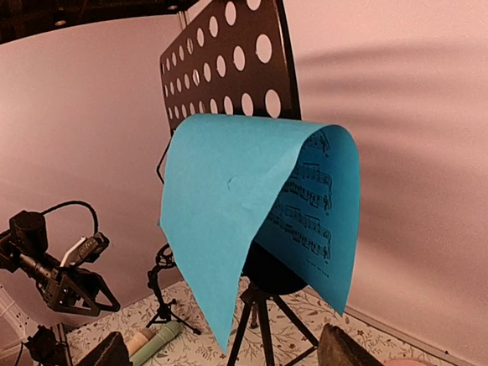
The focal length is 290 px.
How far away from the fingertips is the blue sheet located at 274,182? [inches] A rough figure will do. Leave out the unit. 3
